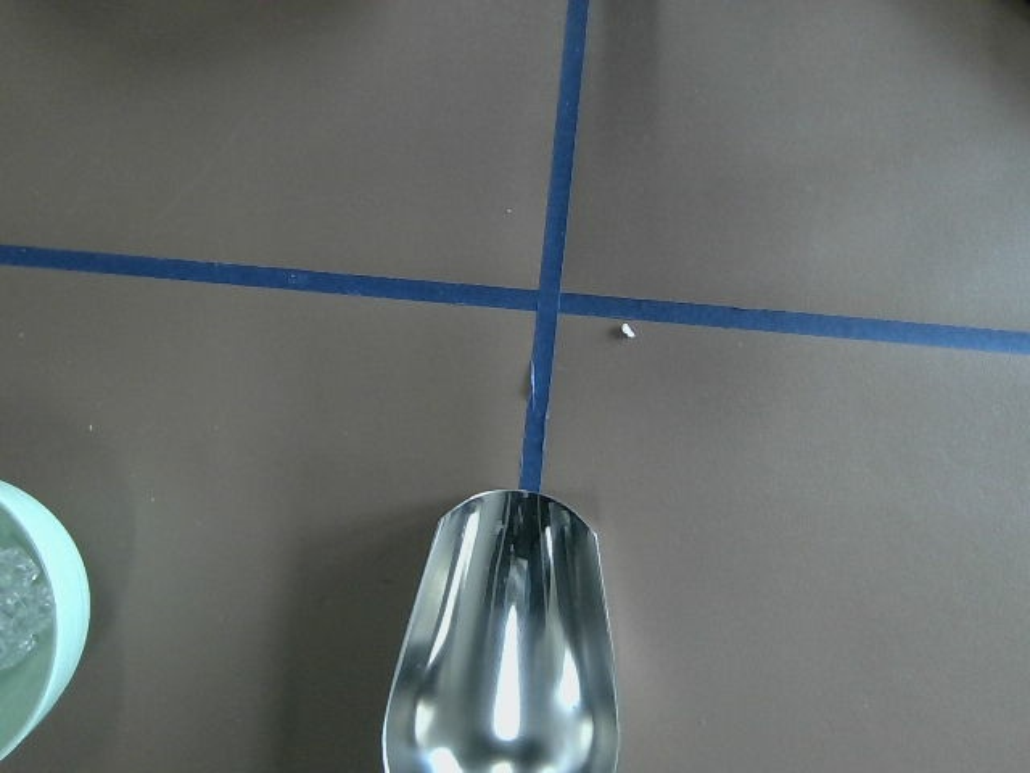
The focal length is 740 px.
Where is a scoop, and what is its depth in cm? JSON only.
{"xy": [501, 646], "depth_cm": 32.3}
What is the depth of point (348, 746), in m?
0.350
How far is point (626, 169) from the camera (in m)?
0.351
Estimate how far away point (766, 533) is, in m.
0.342
